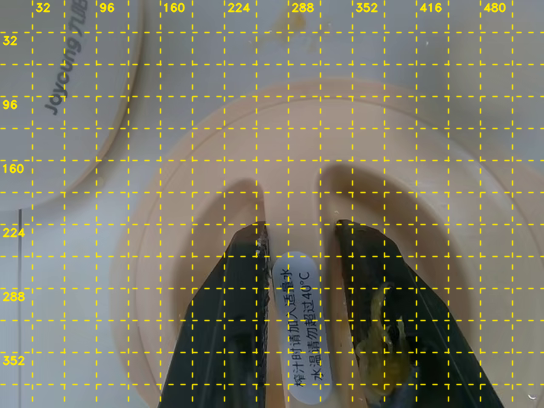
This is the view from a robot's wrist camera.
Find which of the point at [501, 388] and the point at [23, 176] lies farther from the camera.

point at [23, 176]

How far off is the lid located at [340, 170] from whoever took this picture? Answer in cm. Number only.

9.7

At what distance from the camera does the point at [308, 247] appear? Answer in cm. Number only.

9.0

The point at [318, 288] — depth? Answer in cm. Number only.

8.7

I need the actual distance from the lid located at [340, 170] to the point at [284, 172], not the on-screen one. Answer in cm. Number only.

1.6

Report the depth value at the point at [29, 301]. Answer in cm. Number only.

14.9

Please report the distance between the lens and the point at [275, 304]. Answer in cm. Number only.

8.6

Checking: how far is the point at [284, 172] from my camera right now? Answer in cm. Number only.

9.9

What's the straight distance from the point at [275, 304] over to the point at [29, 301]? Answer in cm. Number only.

12.8

